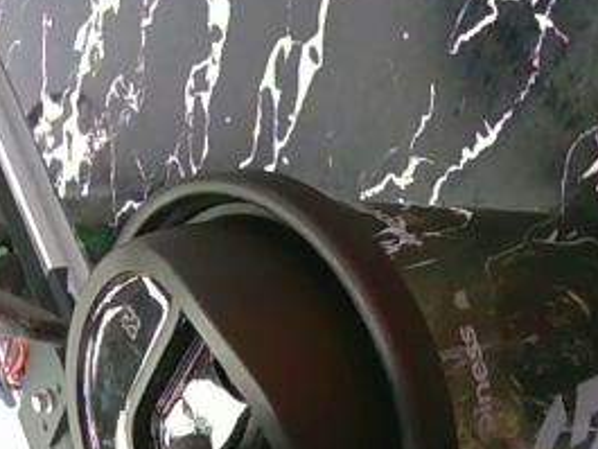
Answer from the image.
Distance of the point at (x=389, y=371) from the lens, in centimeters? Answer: It's about 12.7 cm away.
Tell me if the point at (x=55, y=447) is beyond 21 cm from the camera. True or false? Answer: true
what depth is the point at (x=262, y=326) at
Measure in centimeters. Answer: That's 12.8 cm.
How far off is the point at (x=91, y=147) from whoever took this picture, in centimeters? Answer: Roughly 44.6 cm from the viewpoint.
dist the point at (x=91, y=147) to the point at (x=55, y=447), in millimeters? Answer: Somewhere around 181 mm.
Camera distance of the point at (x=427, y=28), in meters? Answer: The point at (x=427, y=28) sits about 0.250 m away.
